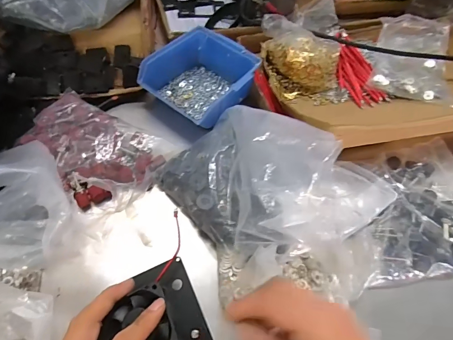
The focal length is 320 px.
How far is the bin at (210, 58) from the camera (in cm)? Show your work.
Opposite edges: (162, 47), (241, 101)
Physical size ≈ 14.0 cm
Size in the image = √((241 - 162)² + (101 - 47)²) = 96 px
Distance from the camera = focal length · physical size / size in the image = 320 · 14.0 / 96 = 46.7 cm
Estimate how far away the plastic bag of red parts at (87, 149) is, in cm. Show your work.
Opposite edges: (41, 111), (147, 191)
Physical size ≈ 16.9 cm
Size in the image = √((147 - 41)² + (191 - 111)²) = 133 px
Distance from the camera = focal length · physical size / size in the image = 320 · 16.9 / 133 = 40.7 cm
